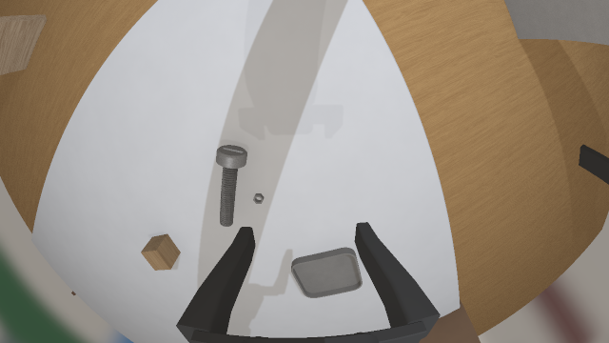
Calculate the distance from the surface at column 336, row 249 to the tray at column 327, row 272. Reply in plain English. Measured point to point, the surface at column 336, row 249 and the tray at column 327, row 272 are 0.057 metres apart.
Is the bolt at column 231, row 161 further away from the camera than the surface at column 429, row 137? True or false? False
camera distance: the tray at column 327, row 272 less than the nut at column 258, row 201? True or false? False
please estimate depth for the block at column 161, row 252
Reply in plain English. The block at column 161, row 252 is at a depth of 0.322 metres.
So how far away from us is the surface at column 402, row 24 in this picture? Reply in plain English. The scene depth at the surface at column 402, row 24 is 0.885 metres.
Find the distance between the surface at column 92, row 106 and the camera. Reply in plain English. The z-distance from the camera to the surface at column 92, row 106 is 0.256 metres.
